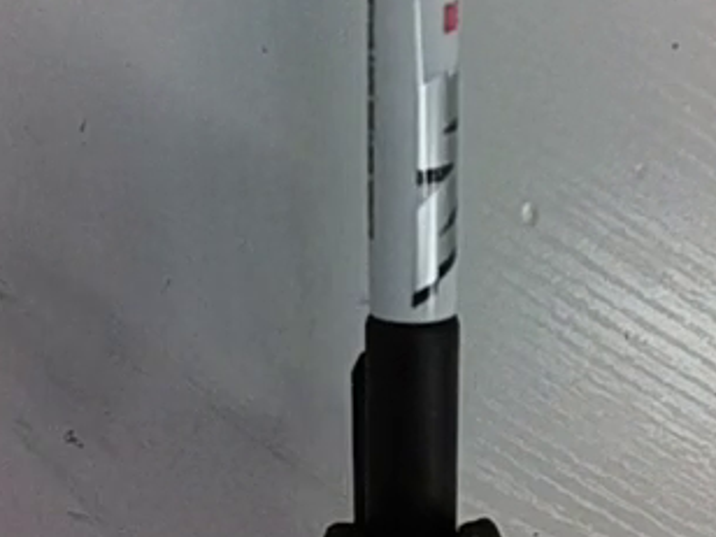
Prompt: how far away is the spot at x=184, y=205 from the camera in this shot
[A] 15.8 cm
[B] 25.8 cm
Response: [A]

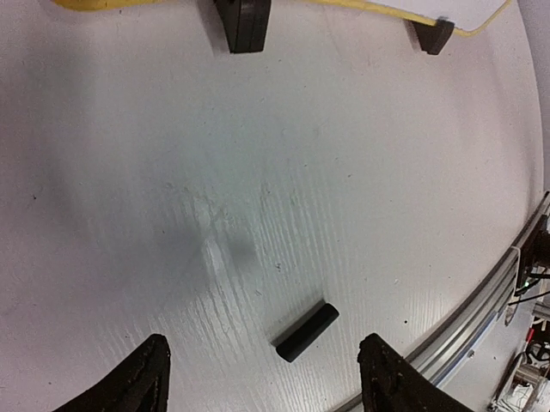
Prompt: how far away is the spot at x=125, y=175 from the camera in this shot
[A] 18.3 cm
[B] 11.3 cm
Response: [B]

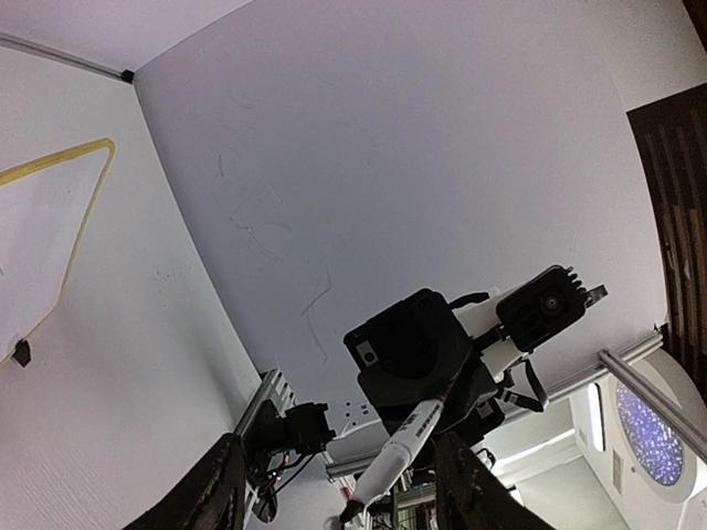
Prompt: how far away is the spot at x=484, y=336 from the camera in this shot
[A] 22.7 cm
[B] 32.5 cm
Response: [A]

